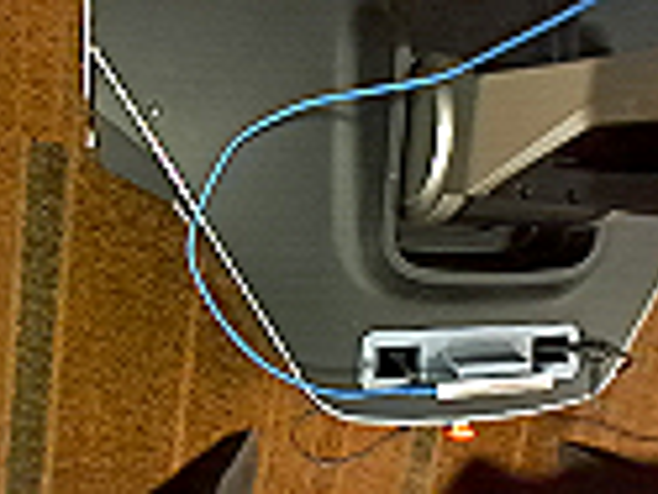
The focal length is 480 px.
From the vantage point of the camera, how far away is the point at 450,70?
1.045 ft

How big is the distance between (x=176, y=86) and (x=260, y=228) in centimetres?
12.5

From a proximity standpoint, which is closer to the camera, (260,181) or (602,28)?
(260,181)

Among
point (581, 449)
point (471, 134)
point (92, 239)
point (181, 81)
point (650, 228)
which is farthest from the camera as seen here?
point (92, 239)

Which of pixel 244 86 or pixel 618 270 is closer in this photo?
pixel 244 86

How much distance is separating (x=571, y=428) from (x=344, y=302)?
2.605 feet

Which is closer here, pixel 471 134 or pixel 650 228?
pixel 471 134

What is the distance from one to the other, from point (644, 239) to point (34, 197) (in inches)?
28.48

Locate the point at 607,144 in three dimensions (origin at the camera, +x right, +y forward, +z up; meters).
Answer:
(0.148, 0.257, 0.055)

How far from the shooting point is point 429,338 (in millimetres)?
429

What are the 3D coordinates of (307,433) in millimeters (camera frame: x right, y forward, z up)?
(-35, 788, -309)

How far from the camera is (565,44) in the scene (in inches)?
17.96

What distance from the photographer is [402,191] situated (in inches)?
14.44

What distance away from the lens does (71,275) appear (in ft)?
2.118

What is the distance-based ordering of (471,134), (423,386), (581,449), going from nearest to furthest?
(581,449) < (471,134) < (423,386)

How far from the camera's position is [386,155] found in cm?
36.8

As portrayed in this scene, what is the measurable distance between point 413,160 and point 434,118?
0.113ft

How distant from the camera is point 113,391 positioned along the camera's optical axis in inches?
27.12

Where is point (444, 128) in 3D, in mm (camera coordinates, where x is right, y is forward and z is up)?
(78, 322, 80)

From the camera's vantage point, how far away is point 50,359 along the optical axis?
2.162ft

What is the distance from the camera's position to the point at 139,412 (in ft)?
2.313

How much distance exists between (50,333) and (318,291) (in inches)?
18.24

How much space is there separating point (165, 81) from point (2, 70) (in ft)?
1.228
